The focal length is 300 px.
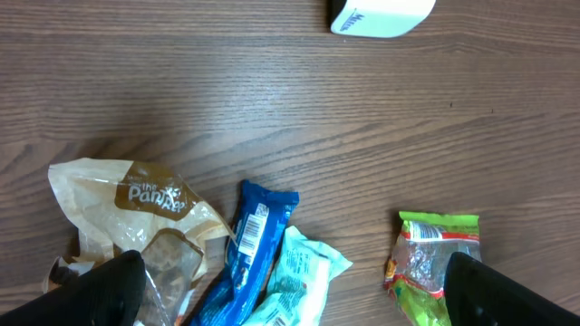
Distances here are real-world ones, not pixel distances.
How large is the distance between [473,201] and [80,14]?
47.6 centimetres

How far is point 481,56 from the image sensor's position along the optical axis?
0.36 m

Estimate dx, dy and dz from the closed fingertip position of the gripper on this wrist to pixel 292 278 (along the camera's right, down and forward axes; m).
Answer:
(0.002, 0.079, 0.194)

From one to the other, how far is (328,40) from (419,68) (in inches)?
4.58

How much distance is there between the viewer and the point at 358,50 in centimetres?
31.9

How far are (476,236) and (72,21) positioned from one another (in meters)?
0.48

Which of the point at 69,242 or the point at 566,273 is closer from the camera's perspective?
the point at 69,242

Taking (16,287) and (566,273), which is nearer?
(16,287)

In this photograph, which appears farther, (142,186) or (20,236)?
(20,236)

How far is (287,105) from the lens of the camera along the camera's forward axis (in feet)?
1.00

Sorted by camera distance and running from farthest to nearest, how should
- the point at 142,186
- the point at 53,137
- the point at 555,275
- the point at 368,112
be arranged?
the point at 555,275 → the point at 368,112 → the point at 53,137 → the point at 142,186

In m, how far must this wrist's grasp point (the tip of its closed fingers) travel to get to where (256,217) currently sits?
0.18

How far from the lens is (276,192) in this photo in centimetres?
31.0

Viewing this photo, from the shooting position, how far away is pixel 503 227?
1.326 feet

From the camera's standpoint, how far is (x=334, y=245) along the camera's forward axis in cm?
33.6

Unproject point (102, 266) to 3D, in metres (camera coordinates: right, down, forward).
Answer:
(-0.051, 0.028, 0.079)

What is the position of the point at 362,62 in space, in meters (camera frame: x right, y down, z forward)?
(0.077, -0.112, 0.322)

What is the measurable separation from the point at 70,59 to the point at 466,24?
422 millimetres

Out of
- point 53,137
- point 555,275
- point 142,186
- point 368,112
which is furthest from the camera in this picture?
point 555,275

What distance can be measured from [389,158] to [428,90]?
94mm

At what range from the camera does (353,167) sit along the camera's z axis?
332mm

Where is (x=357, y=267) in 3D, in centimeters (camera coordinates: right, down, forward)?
(7.8, 12.3, 34.8)

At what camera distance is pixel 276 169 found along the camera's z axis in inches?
12.14

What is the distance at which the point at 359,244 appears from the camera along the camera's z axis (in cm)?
34.5

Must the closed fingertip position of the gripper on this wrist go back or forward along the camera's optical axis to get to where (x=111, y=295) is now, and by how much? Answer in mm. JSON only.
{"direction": "back", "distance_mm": 18}

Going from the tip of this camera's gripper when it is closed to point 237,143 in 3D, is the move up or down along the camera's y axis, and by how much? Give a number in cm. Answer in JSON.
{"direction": "up", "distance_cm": 5.4}

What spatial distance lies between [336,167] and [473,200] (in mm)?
203
